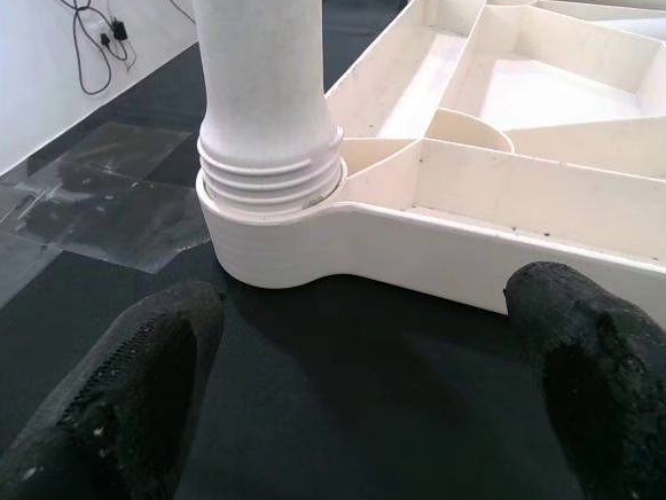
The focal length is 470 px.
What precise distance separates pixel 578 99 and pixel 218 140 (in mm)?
267

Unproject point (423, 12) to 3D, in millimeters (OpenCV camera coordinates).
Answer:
(82, -214, 413)

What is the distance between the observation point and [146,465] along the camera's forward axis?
64 mm

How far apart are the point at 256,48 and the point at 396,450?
13.3cm

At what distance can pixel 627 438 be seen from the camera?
0.205 feet

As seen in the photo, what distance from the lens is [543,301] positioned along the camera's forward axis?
84mm

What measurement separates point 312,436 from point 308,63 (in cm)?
12.2

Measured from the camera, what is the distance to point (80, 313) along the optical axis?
18.7 cm

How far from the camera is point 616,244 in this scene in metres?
0.201

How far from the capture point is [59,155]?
0.908 ft

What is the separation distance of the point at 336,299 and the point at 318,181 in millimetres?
50

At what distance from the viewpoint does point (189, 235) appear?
221mm

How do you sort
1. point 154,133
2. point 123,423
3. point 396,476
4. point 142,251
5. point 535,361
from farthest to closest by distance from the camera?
point 154,133 > point 142,251 > point 396,476 > point 535,361 > point 123,423

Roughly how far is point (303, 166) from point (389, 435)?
95 millimetres

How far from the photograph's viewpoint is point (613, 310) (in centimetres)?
7.2

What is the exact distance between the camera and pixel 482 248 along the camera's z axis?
16.3 centimetres

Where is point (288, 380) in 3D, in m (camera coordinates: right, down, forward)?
(-0.016, 0.046, 0.166)

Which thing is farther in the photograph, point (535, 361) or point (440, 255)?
point (440, 255)

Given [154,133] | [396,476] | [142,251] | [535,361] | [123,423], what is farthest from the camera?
[154,133]

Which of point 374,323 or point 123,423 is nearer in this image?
point 123,423

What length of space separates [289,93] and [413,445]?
0.121m

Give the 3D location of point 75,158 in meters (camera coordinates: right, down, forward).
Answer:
(-0.154, -0.054, 0.274)

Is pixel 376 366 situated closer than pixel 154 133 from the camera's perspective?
Yes
